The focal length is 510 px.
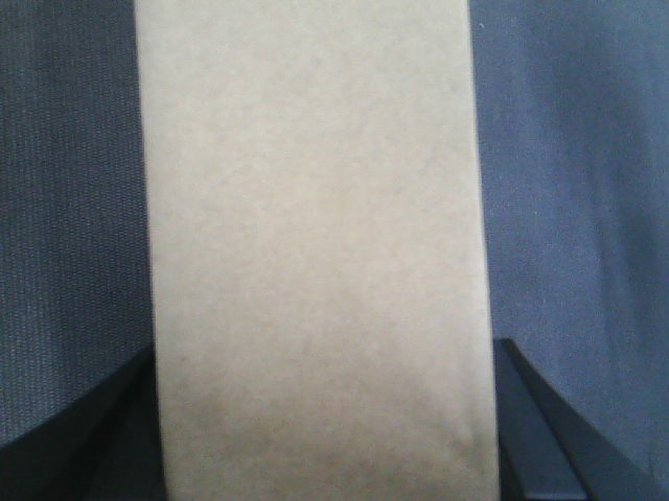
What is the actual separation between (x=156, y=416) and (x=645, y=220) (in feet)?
1.592

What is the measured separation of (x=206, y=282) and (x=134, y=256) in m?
0.172

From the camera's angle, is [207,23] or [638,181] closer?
[207,23]

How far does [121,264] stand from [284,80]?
0.564 ft

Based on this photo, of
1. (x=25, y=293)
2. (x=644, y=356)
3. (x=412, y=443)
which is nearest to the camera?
(x=412, y=443)

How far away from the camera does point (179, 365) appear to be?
0.075 metres

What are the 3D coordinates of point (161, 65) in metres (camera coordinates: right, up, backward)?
(-0.024, 0.024, -0.078)

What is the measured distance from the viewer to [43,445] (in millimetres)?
67

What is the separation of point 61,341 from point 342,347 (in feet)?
0.573

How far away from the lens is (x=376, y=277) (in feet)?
0.245

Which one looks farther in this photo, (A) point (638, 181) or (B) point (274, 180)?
(A) point (638, 181)

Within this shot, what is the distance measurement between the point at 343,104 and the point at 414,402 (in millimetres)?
44

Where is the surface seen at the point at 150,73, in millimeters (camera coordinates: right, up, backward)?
(-26, 23, -78)

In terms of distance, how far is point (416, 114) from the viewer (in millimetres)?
77

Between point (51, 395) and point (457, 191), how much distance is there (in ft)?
0.714

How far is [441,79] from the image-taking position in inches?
3.05

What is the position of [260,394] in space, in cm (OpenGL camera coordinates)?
(-0.9, -2.4, -7.4)

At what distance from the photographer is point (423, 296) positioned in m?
0.075

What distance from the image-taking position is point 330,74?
0.250 ft

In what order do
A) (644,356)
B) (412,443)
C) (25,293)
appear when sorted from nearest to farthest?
1. (412,443)
2. (25,293)
3. (644,356)

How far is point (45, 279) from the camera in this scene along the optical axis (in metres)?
0.209

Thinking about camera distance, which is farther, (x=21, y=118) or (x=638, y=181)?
(x=638, y=181)

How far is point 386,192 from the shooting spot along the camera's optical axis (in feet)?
0.248
